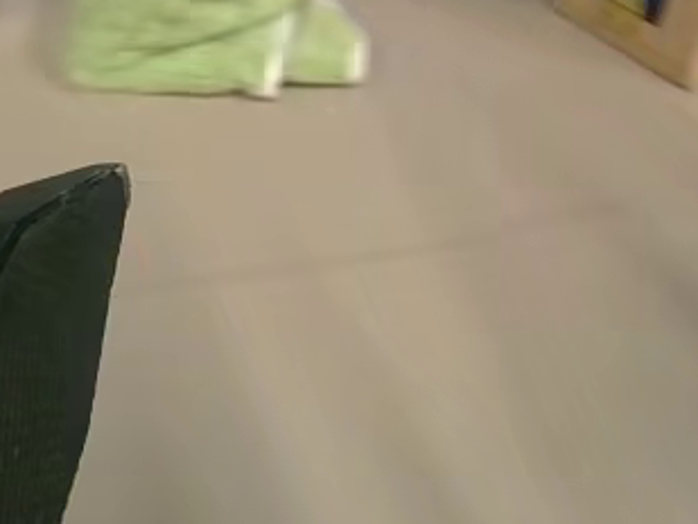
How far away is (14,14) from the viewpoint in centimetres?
49.7

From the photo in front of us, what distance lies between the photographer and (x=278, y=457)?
267mm

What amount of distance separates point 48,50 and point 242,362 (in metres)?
0.257

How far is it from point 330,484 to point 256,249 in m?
0.112

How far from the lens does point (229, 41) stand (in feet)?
1.359

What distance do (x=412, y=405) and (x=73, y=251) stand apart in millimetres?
214

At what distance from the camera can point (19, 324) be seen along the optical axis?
0.073m

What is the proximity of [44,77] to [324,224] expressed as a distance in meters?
0.187

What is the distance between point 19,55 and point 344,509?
0.324 meters

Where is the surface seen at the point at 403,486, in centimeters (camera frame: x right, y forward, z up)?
(1.6, 26.4, -6.4)

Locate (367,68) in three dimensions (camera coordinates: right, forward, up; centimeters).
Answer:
(0.9, 45.3, 10.0)

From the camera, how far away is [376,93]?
1.432 ft

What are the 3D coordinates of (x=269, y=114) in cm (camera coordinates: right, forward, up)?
(-3.7, 41.9, 7.0)

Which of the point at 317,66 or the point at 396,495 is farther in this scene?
the point at 317,66

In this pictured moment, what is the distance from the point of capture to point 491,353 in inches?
12.09

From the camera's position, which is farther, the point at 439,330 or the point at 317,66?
the point at 317,66

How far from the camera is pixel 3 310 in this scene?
0.231 ft

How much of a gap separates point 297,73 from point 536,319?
180 millimetres

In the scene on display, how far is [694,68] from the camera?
44.6 centimetres

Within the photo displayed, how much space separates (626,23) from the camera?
1.561ft

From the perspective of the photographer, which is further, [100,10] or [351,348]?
[100,10]
